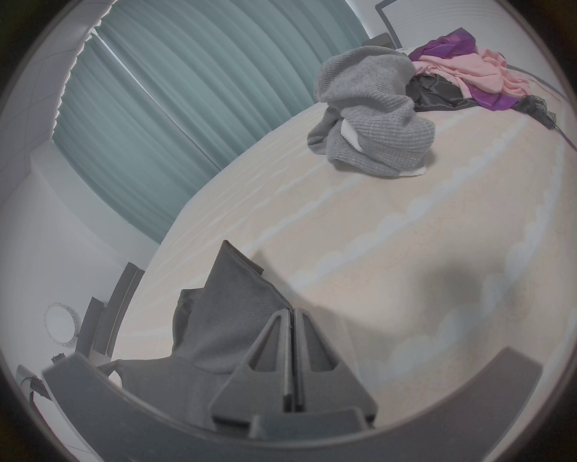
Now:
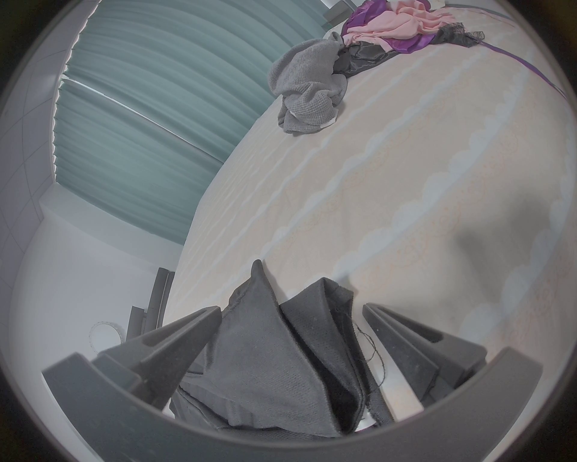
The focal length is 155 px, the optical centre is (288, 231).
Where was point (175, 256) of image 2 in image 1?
[148, 253]
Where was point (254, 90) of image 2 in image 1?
[272, 102]
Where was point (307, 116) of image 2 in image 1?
[391, 149]
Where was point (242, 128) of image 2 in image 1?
[251, 139]
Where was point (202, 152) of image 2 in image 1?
[201, 152]
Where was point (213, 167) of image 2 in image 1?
[210, 171]
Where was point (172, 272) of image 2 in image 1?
[141, 270]
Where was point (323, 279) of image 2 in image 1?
moved
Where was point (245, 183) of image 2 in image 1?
[243, 214]
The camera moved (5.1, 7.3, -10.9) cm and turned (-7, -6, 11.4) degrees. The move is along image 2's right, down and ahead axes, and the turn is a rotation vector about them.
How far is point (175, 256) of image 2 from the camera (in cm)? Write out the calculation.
Match in image 1: (148, 253)
Lens distortion: too large to triangulate
Estimated depth ≈ 216.3 cm
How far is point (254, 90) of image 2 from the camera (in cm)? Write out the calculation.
Match in image 1: (272, 102)
Lens distortion: too large to triangulate
Estimated depth ≈ 101.5 cm
